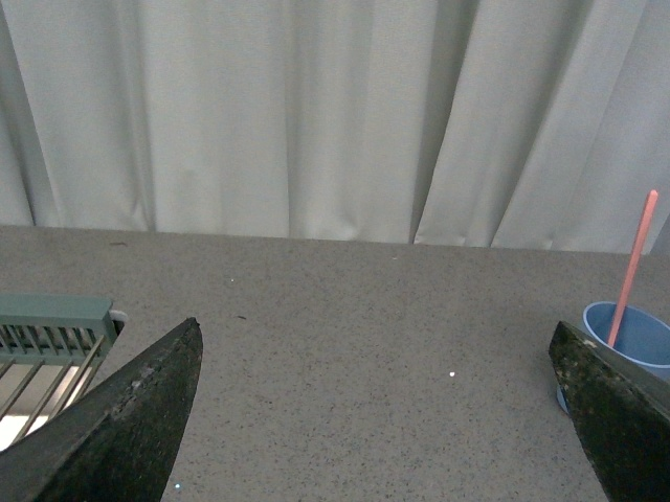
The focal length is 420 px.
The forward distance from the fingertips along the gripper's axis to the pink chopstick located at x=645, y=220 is 24.4 centimeters.
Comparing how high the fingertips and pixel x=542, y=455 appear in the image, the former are higher.
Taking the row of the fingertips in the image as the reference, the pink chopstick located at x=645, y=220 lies above it.
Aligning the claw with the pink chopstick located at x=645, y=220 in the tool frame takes 25.7 centimeters right and 8.0 centimeters down.
